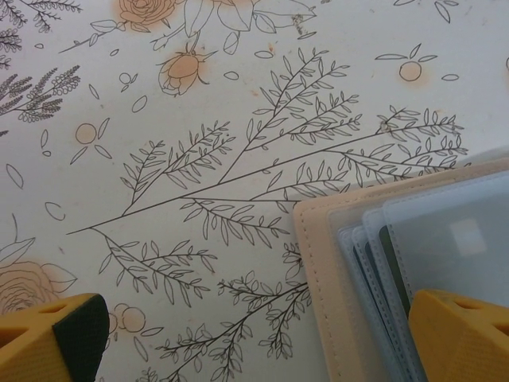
Q1. to point at the peach rose @ (145, 12) how must the gripper move in left right and up down
Report lengths in m.
A1. 0.049 m left and 0.084 m up to line up with the peach rose @ (145, 12).

Q2. How far must the jaws travel forward to reach the level of the peach rose @ (145, 12)? Report lengths in m.
A2. Approximately 0.086 m.

